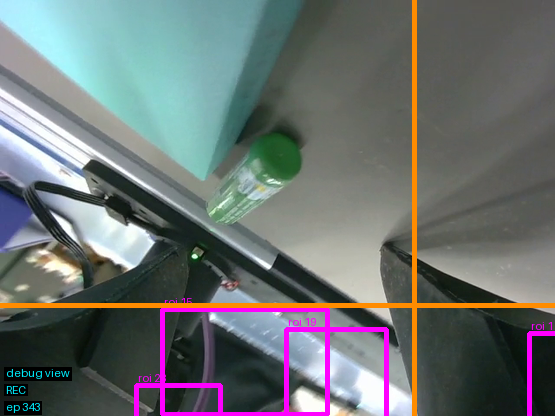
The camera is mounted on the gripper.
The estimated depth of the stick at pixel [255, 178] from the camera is 0.114 m.
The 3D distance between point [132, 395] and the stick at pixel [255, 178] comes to 0.075 m.
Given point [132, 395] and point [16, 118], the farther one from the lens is point [16, 118].
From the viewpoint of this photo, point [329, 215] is 0.147 m away.
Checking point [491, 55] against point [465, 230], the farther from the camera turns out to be point [465, 230].
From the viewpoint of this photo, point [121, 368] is 0.090 m away.
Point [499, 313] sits 0.074 m from the camera.
